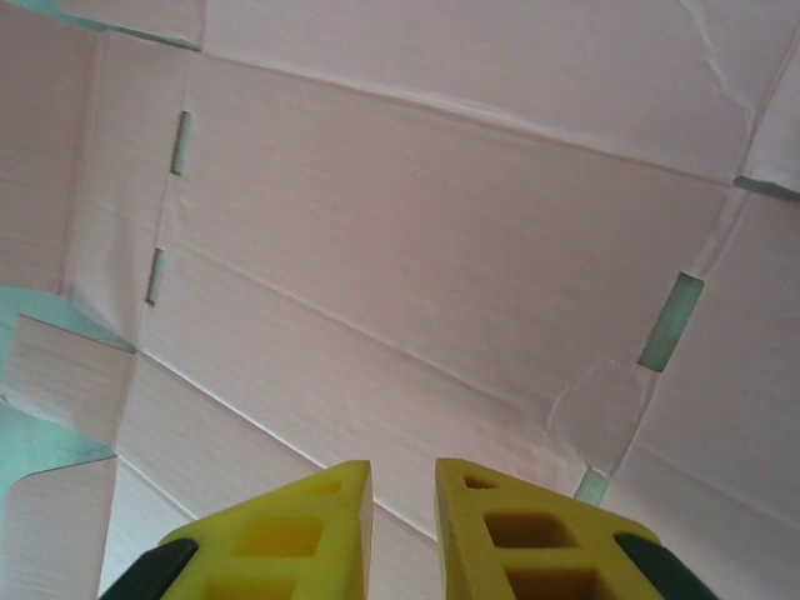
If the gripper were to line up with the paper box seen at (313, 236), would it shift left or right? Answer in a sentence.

Relative to the end effector, the paper box falls on the left.

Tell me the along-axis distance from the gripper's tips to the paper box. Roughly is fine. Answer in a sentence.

The forward offset of the paper box from the gripper's fingertips along the gripper's pointing direction is 6 cm.

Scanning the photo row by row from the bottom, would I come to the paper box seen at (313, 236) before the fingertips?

No.

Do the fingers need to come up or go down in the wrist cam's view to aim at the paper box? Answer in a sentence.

Judging by the wrist camera, the tool tip reaches alignment with the paper box by moving up.

